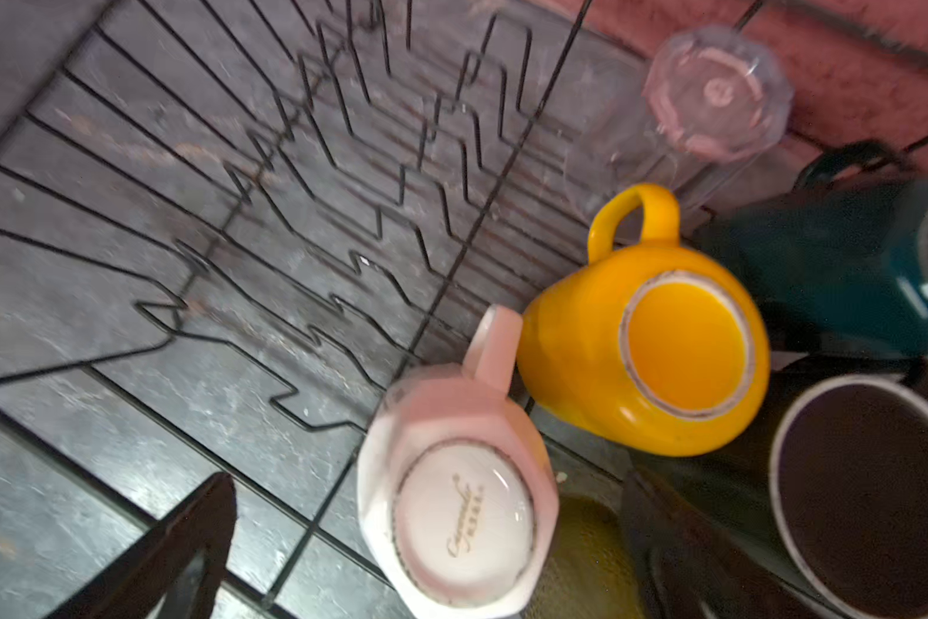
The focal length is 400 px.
Q: How far off is the dish rack at (251,212) from the hand's fingertips?
A: 249 mm away.
Q: How much should the hand move in the plane perpendicular to the gripper's axis to point right at the dark mug at (861,258)?
A: The move is 174 mm to the right and 21 mm up.
Q: For alignment with the yellow mug at (642,357), is a left correction of the hand required? (Y/N)
A: N
Q: Along the approach direction, how far must the gripper still advance to reach the white mug at (458,494)?
A: Around 21 mm to go.
Q: Please report the left/right offset of the white mug at (458,494) from the gripper.
A: Something like 13 mm to the right.
Q: What advance is still needed to bring the fingertips level with the yellow mug at (642,357)?
A: About 57 mm along the axis.
Q: How deep is the dark mug at (861,258) relative to the fingertips, in the gripper's pointing direction?
A: Looks like 77 mm.
